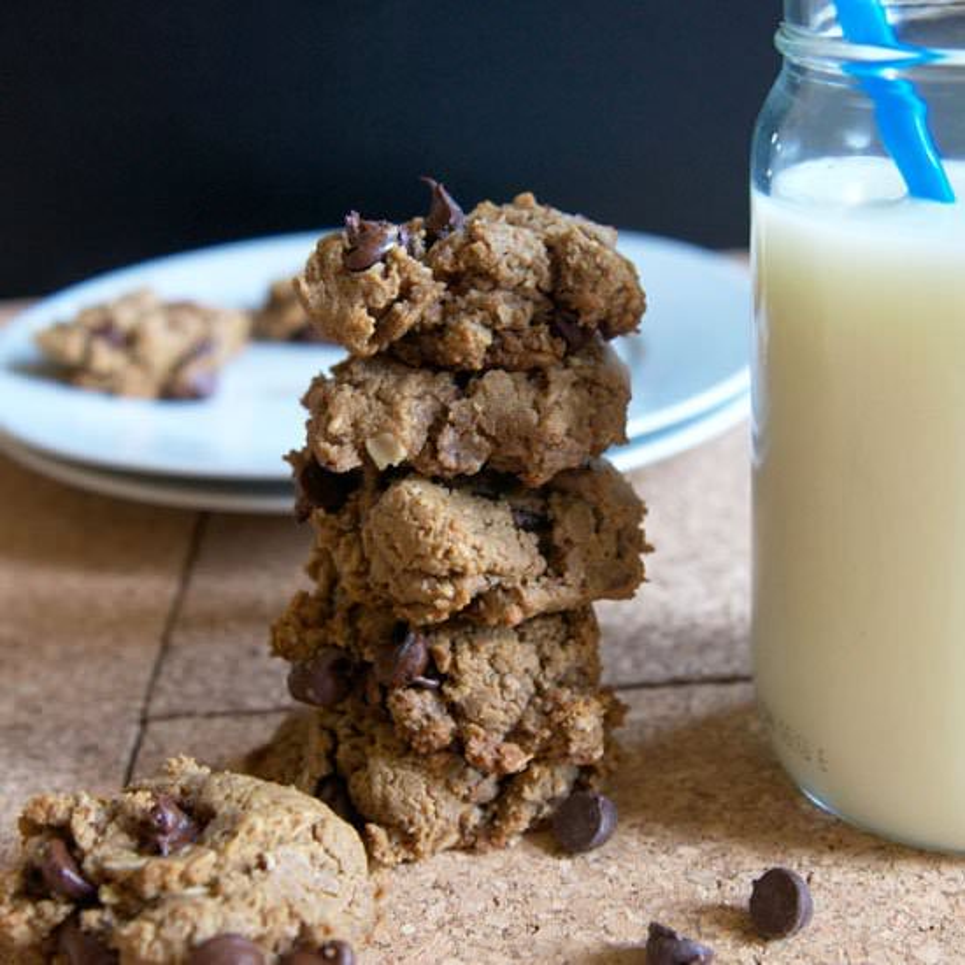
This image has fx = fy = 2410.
Please work out how wide the chocolate chip @ (779, 904) is. Measure in millimetres. Reply in plain English. Answer: It's about 10 millimeters across.
check: width of the stack of cookie @ (460, 525) < 90 millimeters? Answer: Yes.
Depth of the golden brown cookie @ (413, 785) from the viewer? Measure in millimetres. Reply in plain English. Answer: I'd say 375 millimeters.
